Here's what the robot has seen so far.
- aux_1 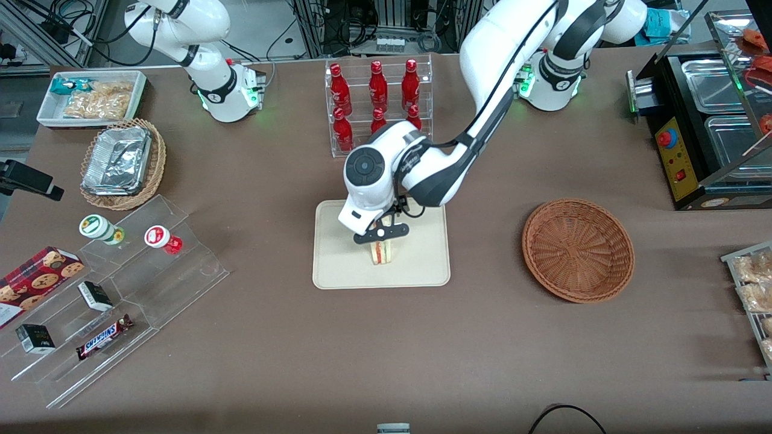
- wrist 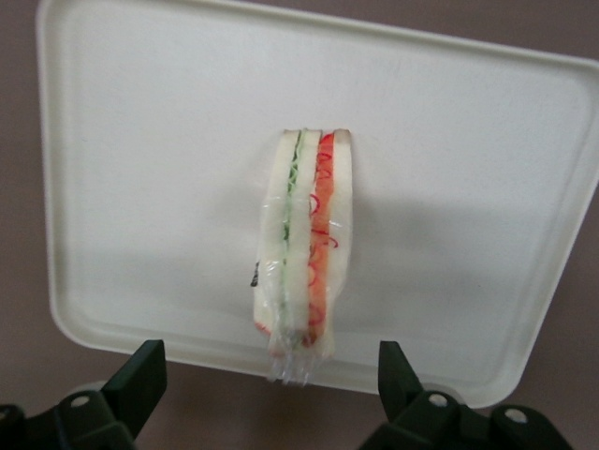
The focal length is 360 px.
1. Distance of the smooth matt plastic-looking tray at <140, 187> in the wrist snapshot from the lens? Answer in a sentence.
The estimated depth of the smooth matt plastic-looking tray at <140, 187> in the wrist snapshot from the camera is 27.0 cm.
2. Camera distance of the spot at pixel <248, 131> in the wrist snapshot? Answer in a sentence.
Seen from the camera, the spot at pixel <248, 131> in the wrist snapshot lies at a depth of 25.5 cm.
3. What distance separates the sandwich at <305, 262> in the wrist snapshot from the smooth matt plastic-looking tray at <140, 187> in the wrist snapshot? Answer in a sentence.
The distance of the sandwich at <305, 262> in the wrist snapshot from the smooth matt plastic-looking tray at <140, 187> in the wrist snapshot is about 14.9 cm.
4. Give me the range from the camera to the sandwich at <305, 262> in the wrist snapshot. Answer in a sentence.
The estimated depth of the sandwich at <305, 262> in the wrist snapshot from the camera is 19.9 cm.
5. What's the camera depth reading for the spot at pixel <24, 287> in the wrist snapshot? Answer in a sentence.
As far as I can tell, the spot at pixel <24, 287> in the wrist snapshot is 29.9 cm from the camera.
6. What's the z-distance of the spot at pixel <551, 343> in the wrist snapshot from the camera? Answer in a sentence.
Measured from the camera, the spot at pixel <551, 343> in the wrist snapshot is 28.9 cm away.
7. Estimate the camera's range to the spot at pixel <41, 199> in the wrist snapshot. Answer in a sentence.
Relative to the camera, the spot at pixel <41, 199> in the wrist snapshot sits at a depth of 27.6 cm.
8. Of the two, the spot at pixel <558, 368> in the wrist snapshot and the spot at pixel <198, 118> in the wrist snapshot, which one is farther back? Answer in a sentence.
Of the spot at pixel <558, 368> in the wrist snapshot and the spot at pixel <198, 118> in the wrist snapshot, the one farther from the camera is the spot at pixel <558, 368> in the wrist snapshot.
